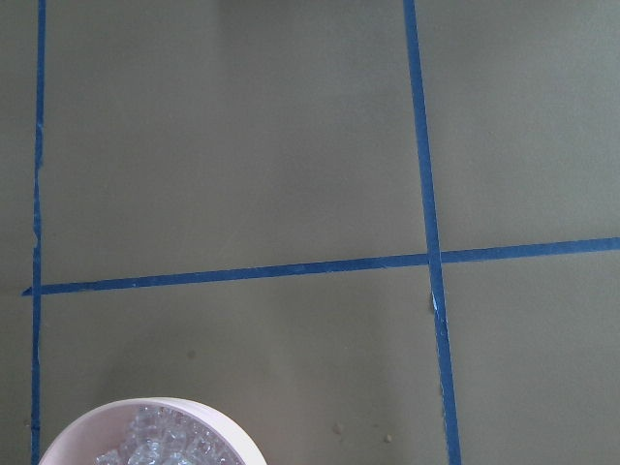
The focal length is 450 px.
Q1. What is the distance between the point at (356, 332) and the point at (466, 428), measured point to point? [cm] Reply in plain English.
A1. I'd say 11.8 centimeters.

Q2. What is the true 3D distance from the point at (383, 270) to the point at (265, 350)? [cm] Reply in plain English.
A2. The distance is about 13.0 centimeters.

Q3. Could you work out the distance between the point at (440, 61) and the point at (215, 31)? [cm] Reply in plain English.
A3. Estimated: 22.7 centimeters.

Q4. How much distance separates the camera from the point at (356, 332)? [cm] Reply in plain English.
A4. Close to 39.8 centimeters.

